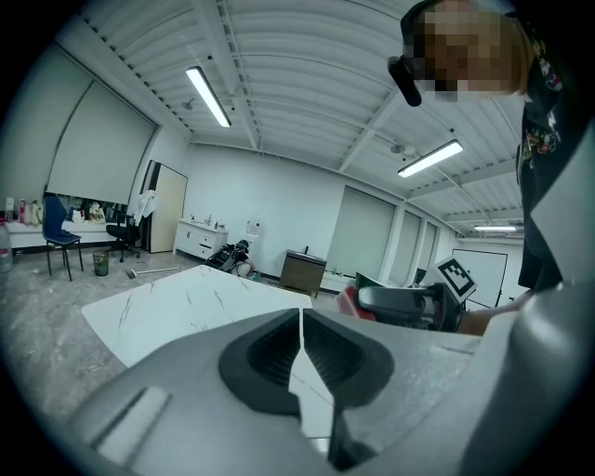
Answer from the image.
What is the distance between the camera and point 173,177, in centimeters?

246.2

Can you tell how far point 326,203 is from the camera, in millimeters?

3141

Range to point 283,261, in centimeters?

315.8

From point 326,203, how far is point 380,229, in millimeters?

1581

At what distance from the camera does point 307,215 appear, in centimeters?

313.1

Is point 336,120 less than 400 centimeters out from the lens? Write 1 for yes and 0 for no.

1

